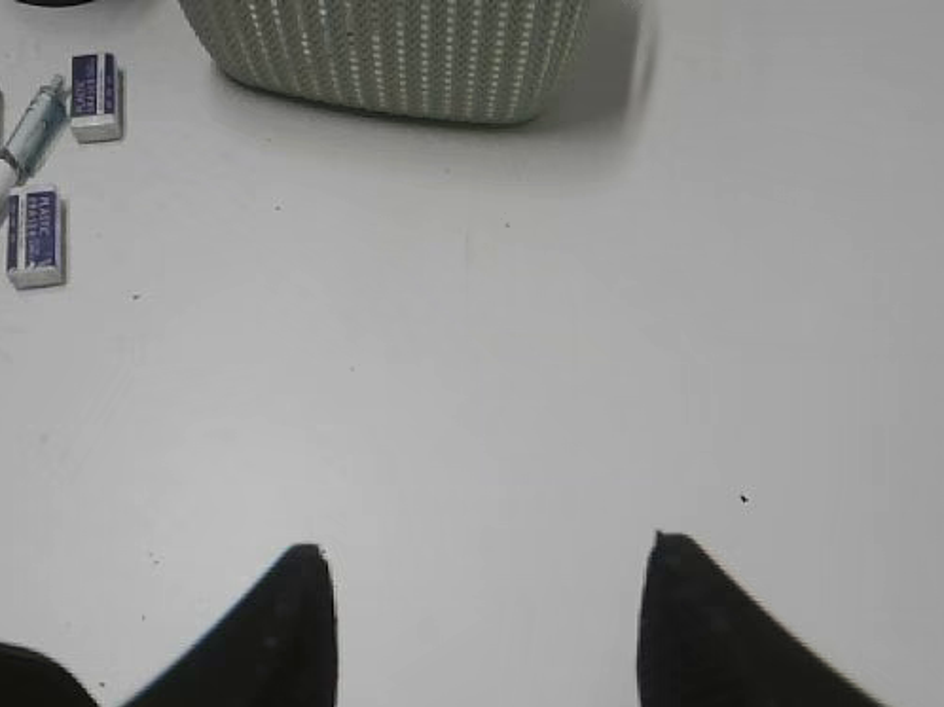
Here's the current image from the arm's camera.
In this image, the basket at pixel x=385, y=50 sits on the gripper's left.
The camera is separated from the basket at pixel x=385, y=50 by 16.1 inches.
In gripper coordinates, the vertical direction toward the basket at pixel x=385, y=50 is up.
